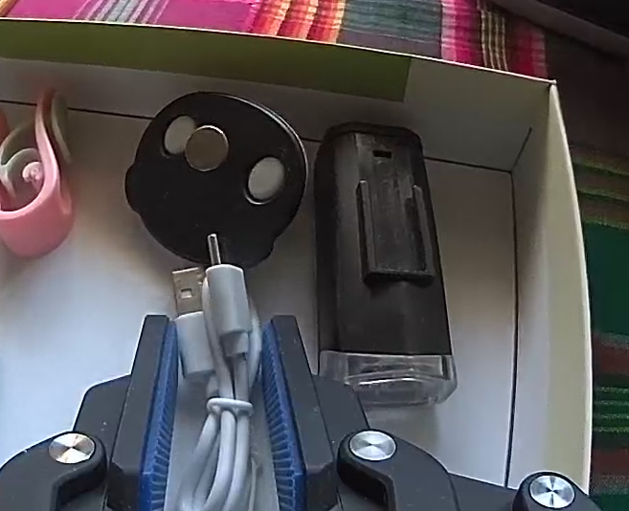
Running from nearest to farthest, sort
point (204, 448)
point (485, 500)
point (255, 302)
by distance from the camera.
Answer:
point (485, 500), point (204, 448), point (255, 302)

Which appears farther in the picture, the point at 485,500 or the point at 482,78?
the point at 482,78

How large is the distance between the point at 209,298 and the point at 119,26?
0.075m

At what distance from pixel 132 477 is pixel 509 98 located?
11.9 centimetres

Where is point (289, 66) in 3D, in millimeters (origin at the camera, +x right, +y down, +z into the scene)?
(-5, -47, 141)

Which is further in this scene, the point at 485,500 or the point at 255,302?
the point at 255,302

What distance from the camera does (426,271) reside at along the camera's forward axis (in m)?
0.119

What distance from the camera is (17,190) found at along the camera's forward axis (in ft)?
0.448

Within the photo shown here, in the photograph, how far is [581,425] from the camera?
0.303 feet

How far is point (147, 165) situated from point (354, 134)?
0.051 metres

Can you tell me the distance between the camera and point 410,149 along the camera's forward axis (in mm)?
140

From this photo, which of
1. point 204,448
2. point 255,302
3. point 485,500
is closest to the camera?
point 485,500

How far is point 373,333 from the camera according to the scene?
114mm

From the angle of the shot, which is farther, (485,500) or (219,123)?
(219,123)

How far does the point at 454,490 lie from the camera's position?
0.253 feet

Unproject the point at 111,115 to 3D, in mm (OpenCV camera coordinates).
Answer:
(-59, -41, 163)

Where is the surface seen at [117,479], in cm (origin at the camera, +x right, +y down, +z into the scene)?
(-2.6, 3.2, 7.4)

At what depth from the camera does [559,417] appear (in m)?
0.102

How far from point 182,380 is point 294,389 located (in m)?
0.040

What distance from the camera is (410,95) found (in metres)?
0.142

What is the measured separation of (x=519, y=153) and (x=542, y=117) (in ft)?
0.054

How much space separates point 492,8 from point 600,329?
127mm

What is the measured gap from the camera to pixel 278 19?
19.5 centimetres
